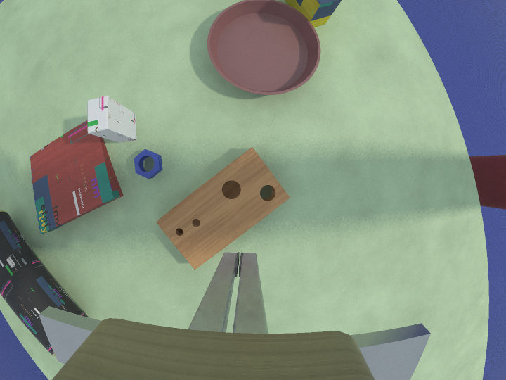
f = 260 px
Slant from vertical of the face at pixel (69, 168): 75 deg
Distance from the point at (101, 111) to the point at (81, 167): 6.8 cm
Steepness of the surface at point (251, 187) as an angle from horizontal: 0 deg
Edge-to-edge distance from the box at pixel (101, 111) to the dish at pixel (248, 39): 7.1 cm
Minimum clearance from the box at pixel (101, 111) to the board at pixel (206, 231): 6.1 cm
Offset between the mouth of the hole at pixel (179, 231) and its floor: 0.9 cm
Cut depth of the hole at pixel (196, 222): 0.6 cm
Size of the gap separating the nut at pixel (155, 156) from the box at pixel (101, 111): 1.3 cm
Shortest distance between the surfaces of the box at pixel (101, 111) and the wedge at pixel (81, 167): 1.3 cm
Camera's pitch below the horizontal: 84 deg
